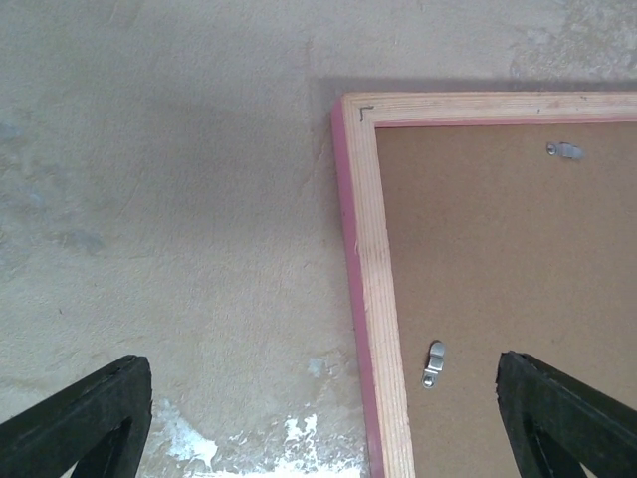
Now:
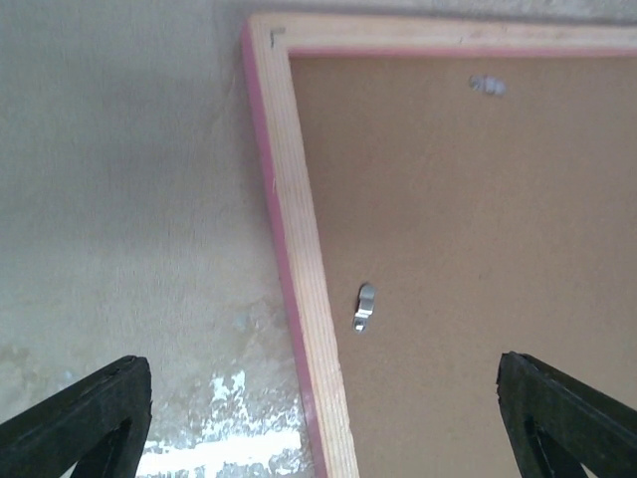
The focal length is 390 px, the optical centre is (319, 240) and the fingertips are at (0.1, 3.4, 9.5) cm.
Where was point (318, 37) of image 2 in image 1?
[402, 112]
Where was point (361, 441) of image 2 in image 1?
out of view
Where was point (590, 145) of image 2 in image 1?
out of view
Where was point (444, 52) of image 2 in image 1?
[521, 120]
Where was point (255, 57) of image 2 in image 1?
[345, 132]
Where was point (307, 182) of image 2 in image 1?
[386, 245]
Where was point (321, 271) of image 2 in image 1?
[395, 325]
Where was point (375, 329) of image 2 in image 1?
[444, 386]
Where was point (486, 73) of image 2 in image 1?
[563, 139]
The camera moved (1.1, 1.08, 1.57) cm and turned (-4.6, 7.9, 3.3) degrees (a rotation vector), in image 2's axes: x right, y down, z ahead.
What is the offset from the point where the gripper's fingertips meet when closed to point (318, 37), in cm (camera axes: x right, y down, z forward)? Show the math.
In image 1: (402, 112)
Lens distortion: small
Corrected for the turn = (402, 112) rotated by (4.6, -7.9, -3.3) degrees = (340, 76)
Parallax in y = 76 - 37 = 39 px
Pixels from centre = 76 - 240 = -164 px
Depth = (focal length · move down - pixels from centre · move ahead) / parallax = (390 · 1.08 - (-164) · 1.57) / 39 = (421.2 - (-257.48)) / 39 = 678.68 / 39 = 17.4 cm
Right of the camera = (x - centre x) · depth / focal length = (318 - 319) · 17.4 / 390 = 0.0 cm
Down from the camera = (y - centre y) · depth / focal length = (37 - 240) · 17.4 / 390 = -9.1 cm
From the fingertips = (right, down, depth) - fingertips = (0.0, -9.1, 17.4) - (0.1, 3.4, 9.5) = (-0.1, -12.5, 7.9) cm
Between the fingers? no
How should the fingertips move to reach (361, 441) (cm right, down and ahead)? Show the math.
In image 1: out of view, so can't triangulate
Depth ≈ 19.1 cm
Right of the camera = (x - centre x) · depth / focal length = (361 - 319) · 19.1 / 390 = 2.1 cm
Down from the camera = (y - centre y) · depth / focal length = (441 - 240) · 19.1 / 390 = 9.8 cm
From the fingertips = (right, down, depth) - fingertips = (2.1, 9.8, 19.1) - (0.1, 3.4, 9.5) = (2.0, 6.4, 9.6) cm
Between the fingers? no
